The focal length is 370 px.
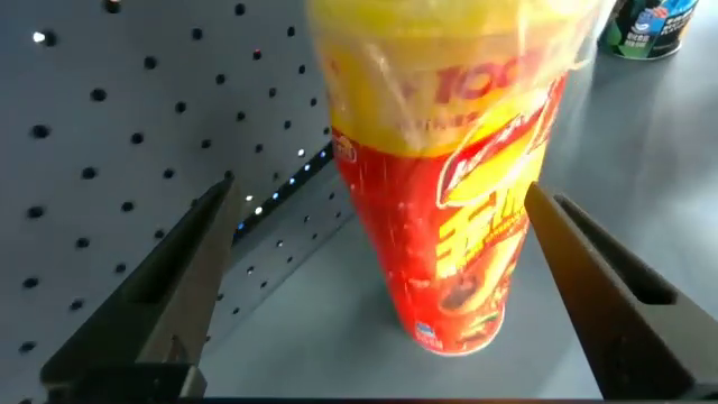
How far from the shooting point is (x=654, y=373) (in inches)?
2.88

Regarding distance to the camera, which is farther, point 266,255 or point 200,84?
point 266,255

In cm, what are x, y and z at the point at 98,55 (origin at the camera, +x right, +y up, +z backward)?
(-9.8, 5.8, -13.8)

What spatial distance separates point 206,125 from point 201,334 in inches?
4.83

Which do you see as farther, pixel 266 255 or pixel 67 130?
pixel 266 255

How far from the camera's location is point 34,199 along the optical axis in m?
0.144

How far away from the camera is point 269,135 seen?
217mm

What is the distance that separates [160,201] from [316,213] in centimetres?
10.6

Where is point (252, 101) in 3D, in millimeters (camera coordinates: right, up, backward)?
(-57, 58, -198)

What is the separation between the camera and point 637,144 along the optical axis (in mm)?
301

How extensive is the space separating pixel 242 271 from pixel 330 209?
0.074 meters

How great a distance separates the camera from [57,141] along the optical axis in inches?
5.56

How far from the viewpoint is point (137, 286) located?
82 millimetres

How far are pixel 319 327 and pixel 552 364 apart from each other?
145 millimetres

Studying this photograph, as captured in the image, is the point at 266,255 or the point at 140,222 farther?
the point at 266,255

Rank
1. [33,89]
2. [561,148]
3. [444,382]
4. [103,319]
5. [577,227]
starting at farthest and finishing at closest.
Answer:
[561,148] > [444,382] > [33,89] > [577,227] > [103,319]

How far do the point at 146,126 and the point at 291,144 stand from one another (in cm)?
8.6

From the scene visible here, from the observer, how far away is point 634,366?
0.257ft

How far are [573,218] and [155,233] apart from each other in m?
0.186

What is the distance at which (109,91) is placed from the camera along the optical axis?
0.147 metres

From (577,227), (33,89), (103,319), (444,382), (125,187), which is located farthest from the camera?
(444,382)

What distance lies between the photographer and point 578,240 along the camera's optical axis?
0.098m

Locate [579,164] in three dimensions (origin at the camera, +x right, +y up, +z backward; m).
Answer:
(0.180, 0.037, -0.299)
